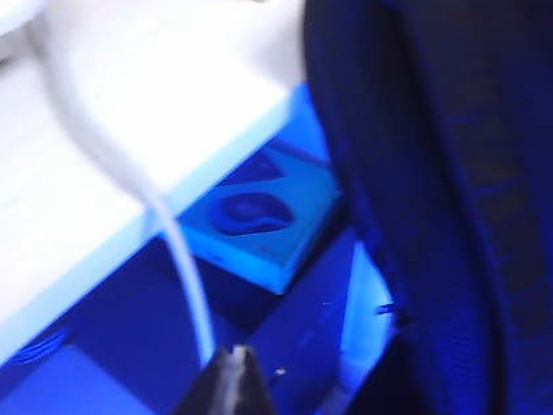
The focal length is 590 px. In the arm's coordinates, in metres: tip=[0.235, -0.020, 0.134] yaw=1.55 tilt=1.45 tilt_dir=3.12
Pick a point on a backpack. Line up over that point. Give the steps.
Backpack: pixel (518, 101)
Where the gripper would land: below the image
Error right in the image ≈ 0.162 m
Error up in the image ≈ 0.286 m
Image right, in the arm's axes = (cos(yaw), sin(yaw)) = (cos(1.55), sin(1.55)) = (0.021, 1.000)
Image up, in the arm's axes = (-sin(yaw), cos(yaw)) = (-1.000, 0.021)
Move = error right × image right + error up × image up = 0.162 × (0.021, 1.000) + 0.286 × (-1.000, 0.021) = (-0.283, 0.168) m
New position = tip + move = (0.235, -0.020) + (-0.283, 0.168) = (-0.048, 0.148) m
Length of the move = √((-0.283)² + 0.168²) = 0.329 m
Already lined up (within 0.02 m)? 0.329 ≥ 0.02, so no
